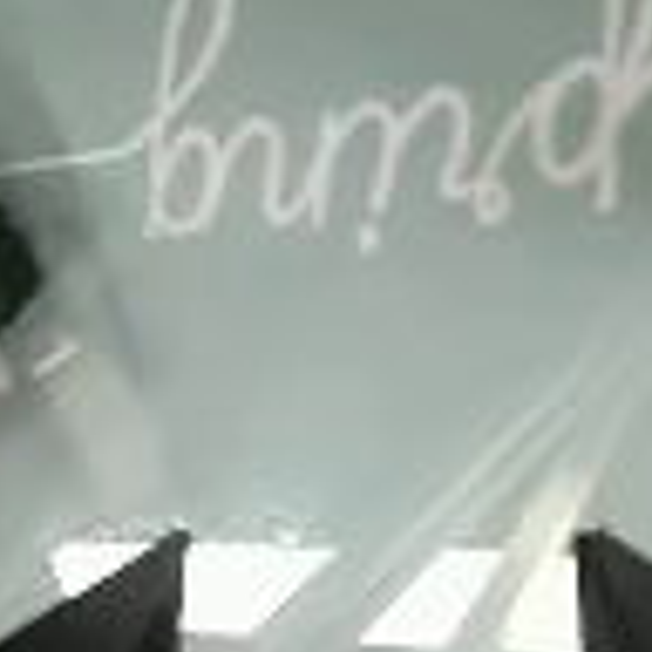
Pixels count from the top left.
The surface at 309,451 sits 24.9 cm from the camera.
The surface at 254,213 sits 23.5 cm from the camera.
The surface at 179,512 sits 27.2 cm from the camera.
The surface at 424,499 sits 24.0 cm from the camera.
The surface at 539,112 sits 20.1 cm from the camera.
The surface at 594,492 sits 22.1 cm from the camera.
